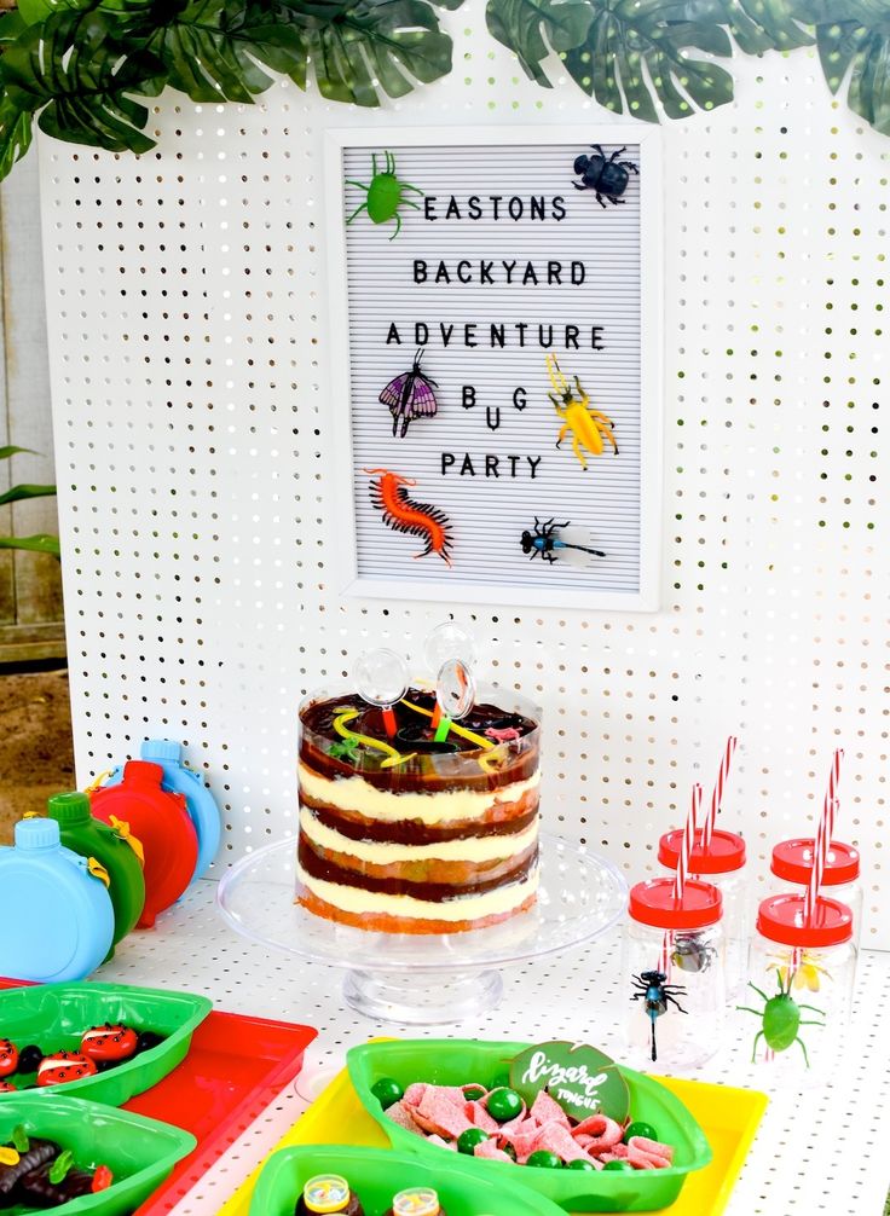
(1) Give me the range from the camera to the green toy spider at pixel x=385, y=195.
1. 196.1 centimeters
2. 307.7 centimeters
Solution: 1
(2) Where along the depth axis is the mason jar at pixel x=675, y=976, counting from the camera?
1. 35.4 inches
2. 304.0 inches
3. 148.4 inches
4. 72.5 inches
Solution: 4
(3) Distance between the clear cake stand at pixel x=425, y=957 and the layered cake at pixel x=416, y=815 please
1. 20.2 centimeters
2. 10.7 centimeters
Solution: 2
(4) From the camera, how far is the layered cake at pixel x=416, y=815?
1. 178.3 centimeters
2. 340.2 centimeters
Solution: 1
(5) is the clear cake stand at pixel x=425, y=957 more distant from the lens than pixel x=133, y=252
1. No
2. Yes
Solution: 1
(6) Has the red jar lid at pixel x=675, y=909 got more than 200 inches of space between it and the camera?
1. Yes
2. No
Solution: 2
